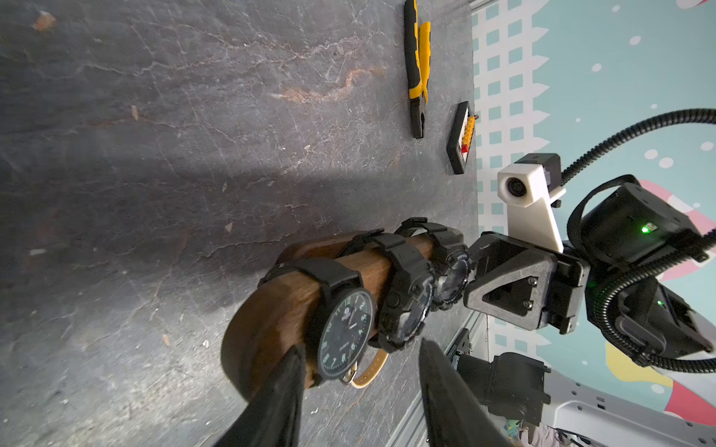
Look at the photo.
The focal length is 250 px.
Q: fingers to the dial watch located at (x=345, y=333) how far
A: 2.3cm.
